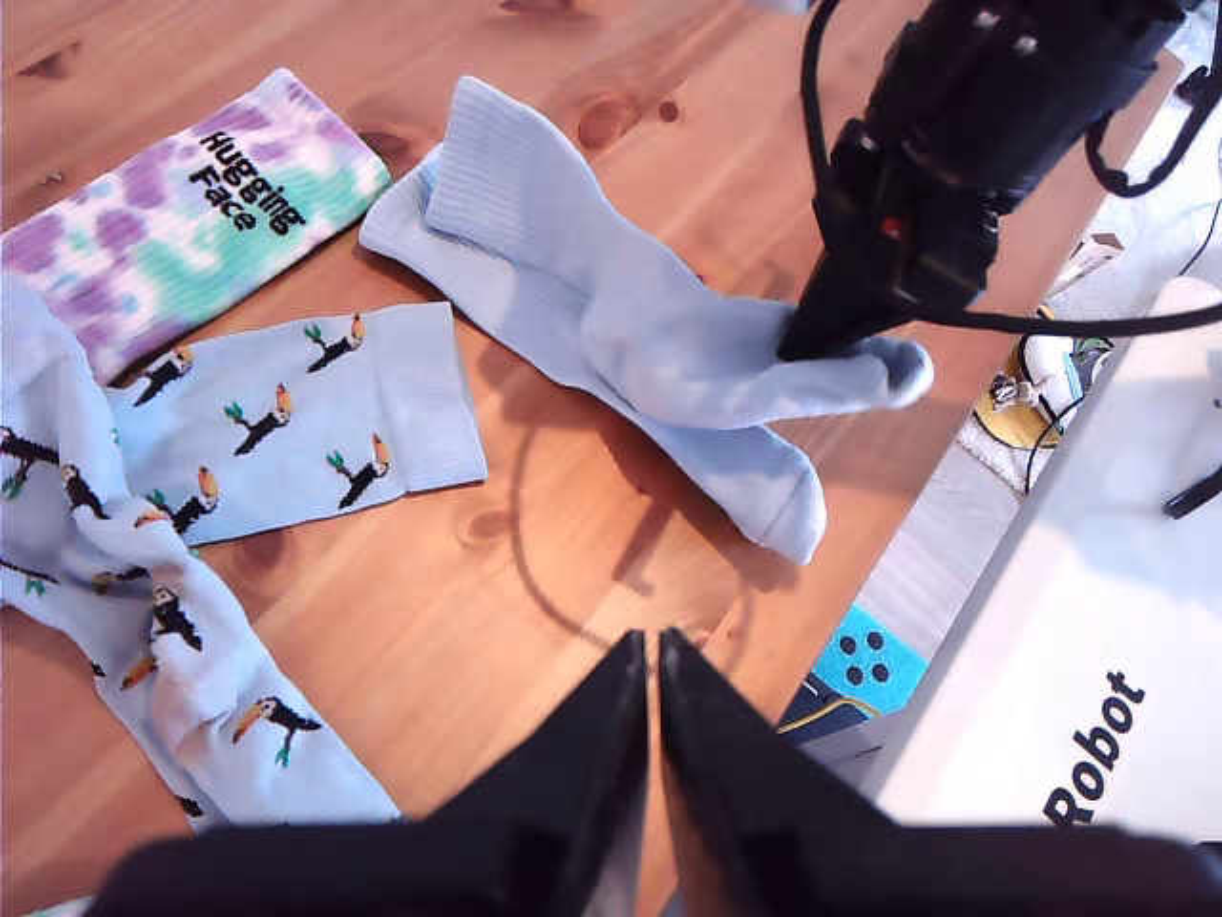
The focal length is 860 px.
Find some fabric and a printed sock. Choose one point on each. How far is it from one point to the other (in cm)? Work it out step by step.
Fabric: pixel (138, 258), depth ~ 33.3 cm
Printed sock: pixel (316, 419), depth ~ 33.0 cm
Offset in the image plane ~ 9.2 cm
Depth offset = 33.3 - 33.0 = 0.3 cm
Distance = sqrt(offset in the image plane**2 + depth offset**2) = sqrt(9.2**2 + 0.3**2) = 9.2 cm
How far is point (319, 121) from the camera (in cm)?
37.0
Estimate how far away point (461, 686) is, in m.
0.318
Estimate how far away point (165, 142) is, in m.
0.350
